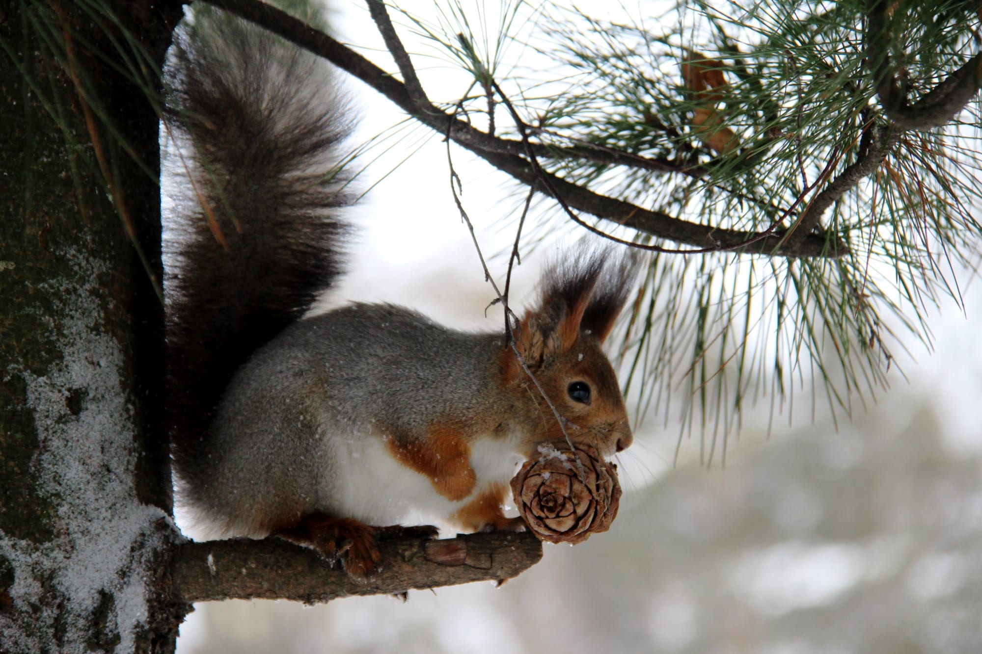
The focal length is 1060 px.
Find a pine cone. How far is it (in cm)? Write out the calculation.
Position in the image: (566, 494)
Edges: (511, 492), (619, 495)
Size in the image = sqrt((619 - 511)^2 + (495 - 492)^2) = 108 px
Actual size: about 4.1 cm
Distance from the camera = focal length * actual size / size in the image = 1060 * 4.1 / 108 = 40.2 cm
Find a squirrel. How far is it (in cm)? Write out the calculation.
Position in the image: (344, 365)
Edges: (168, 63), (494, 526)
Size in the image = sqrt((494 - 168)^2 + (526 - 63)^2) = 566 px
Actual size: about 24.5 cm
Distance from the camera = focal length * actual size / size in the image = 1060 * 24.5 / 566 = 45.9 cm
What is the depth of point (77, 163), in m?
0.381
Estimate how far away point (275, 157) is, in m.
0.453
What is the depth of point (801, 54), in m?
0.373
